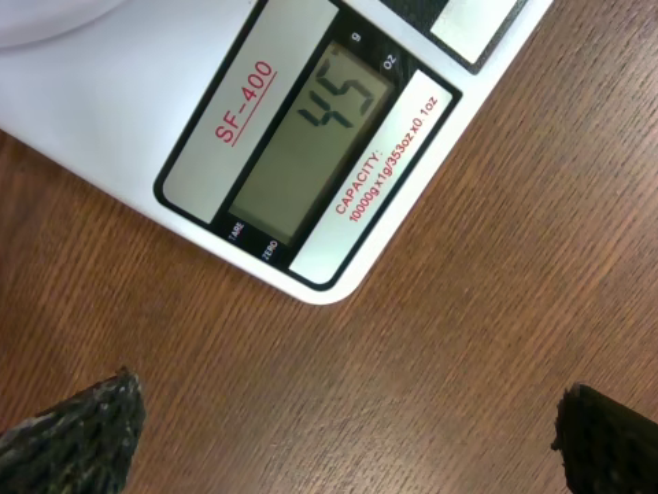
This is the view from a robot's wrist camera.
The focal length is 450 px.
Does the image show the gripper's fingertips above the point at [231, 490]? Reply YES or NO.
YES

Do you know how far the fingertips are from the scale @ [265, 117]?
0.074m

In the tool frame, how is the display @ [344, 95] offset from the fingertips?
0.003m left / 0.057m up / 0.051m forward

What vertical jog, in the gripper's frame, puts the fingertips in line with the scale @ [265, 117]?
0.052m up

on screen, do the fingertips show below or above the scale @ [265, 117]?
below

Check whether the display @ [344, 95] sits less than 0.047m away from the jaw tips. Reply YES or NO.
NO

